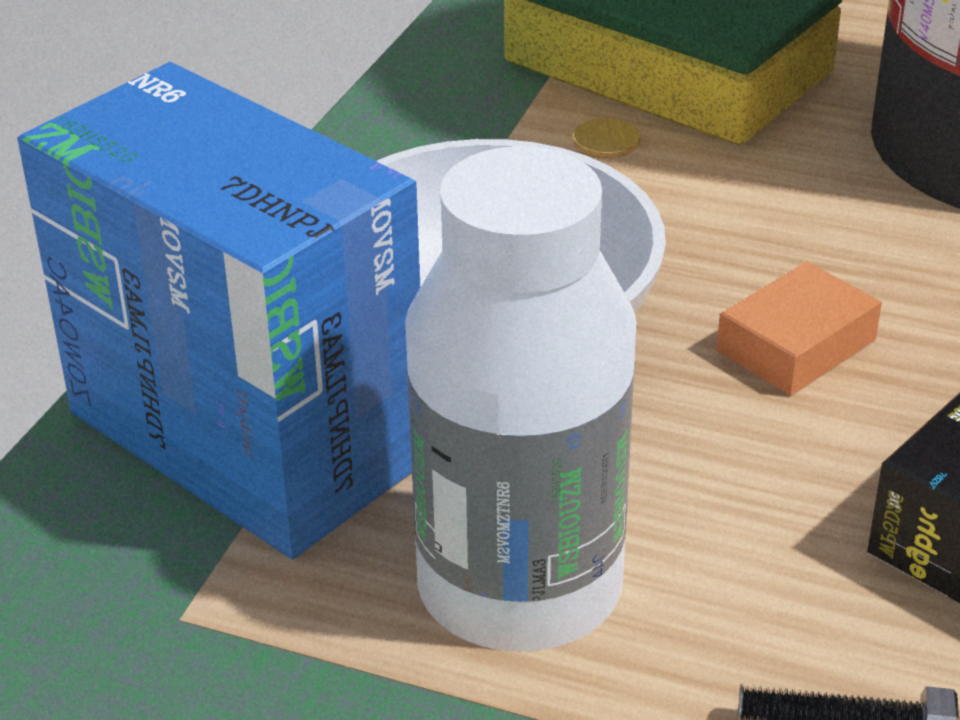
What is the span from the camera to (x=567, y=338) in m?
0.34

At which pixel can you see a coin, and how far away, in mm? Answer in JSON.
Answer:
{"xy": [606, 137], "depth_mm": 542}

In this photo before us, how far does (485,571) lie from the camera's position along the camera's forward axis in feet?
1.22

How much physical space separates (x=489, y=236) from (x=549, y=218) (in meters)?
0.01

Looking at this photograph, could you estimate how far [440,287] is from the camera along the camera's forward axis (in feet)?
1.14

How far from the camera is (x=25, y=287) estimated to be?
2.03 meters

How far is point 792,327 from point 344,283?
127 millimetres

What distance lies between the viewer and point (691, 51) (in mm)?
532

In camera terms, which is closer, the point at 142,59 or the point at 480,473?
the point at 480,473

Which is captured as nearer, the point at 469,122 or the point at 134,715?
the point at 134,715

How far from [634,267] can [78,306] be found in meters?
0.14

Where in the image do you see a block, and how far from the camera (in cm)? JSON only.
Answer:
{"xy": [798, 327], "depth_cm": 45.0}

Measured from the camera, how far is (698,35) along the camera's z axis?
532mm

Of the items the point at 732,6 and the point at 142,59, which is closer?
the point at 732,6

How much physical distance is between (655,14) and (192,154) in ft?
0.65

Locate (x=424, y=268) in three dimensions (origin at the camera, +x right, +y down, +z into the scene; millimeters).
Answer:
(-15, -24, 485)

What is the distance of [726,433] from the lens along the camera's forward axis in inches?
17.28

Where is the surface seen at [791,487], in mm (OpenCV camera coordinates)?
(72, 30, 424)

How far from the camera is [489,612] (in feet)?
1.24
